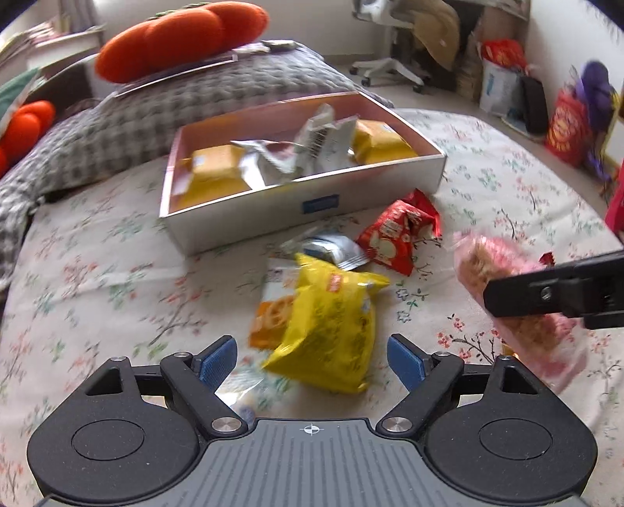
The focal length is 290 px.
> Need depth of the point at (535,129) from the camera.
approx. 109.2 centimeters
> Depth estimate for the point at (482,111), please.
approx. 132.9 centimeters
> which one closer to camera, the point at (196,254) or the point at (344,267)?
the point at (344,267)
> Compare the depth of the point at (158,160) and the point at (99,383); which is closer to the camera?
the point at (99,383)
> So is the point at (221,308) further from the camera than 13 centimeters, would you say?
yes
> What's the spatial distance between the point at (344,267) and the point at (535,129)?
approx. 165.6 centimeters
